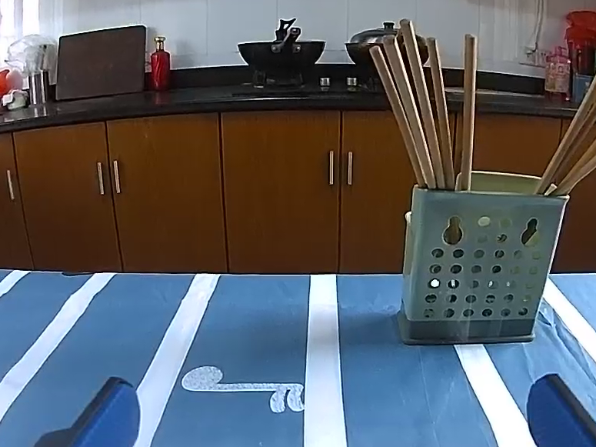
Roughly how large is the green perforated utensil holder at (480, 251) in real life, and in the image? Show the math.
True size ≈ 15.5 cm
Edge pixels: (475, 342), (490, 174)
Apparent size = sqrt((490 - 475)^2 + (342 - 174)^2) = 169 px
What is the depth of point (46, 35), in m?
1.700
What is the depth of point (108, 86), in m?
1.759
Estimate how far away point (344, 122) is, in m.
1.454
